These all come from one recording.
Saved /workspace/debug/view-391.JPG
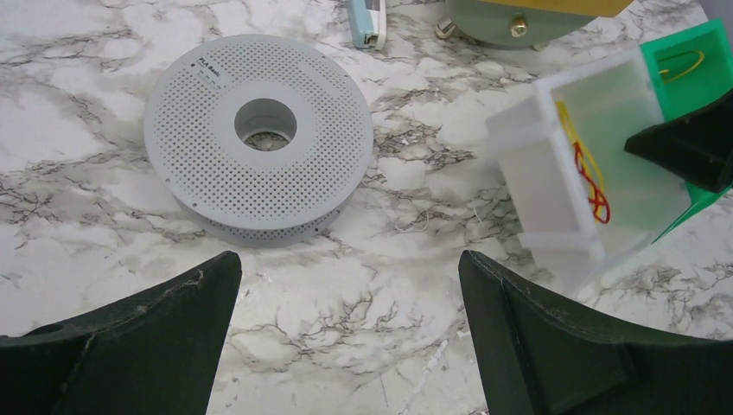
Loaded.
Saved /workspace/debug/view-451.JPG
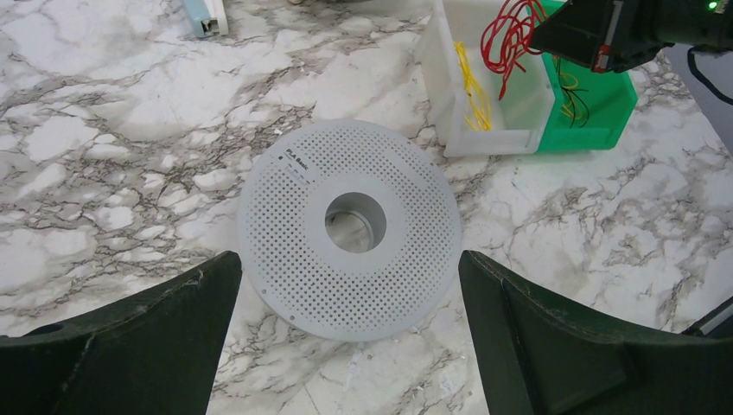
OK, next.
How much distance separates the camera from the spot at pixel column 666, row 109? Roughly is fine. 0.57 metres.
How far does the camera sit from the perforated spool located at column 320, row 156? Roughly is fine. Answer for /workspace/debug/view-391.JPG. 0.34 metres.
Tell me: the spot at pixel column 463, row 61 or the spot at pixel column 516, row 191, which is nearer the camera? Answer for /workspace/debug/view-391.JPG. The spot at pixel column 516, row 191.
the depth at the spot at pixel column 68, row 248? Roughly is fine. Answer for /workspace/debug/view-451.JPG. 0.32 metres.
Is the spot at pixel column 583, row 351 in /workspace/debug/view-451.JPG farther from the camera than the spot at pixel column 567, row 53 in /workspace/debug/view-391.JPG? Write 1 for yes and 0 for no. 0
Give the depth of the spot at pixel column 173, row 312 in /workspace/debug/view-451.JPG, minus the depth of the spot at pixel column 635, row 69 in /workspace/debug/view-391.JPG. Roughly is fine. -0.21 metres.
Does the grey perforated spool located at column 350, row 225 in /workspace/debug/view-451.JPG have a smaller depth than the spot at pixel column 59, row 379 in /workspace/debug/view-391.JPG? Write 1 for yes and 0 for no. 0
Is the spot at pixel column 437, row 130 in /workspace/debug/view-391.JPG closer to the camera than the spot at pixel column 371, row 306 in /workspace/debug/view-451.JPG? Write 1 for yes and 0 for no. 0
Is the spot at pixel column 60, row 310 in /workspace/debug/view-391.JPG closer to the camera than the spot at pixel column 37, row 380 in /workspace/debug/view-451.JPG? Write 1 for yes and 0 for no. 0
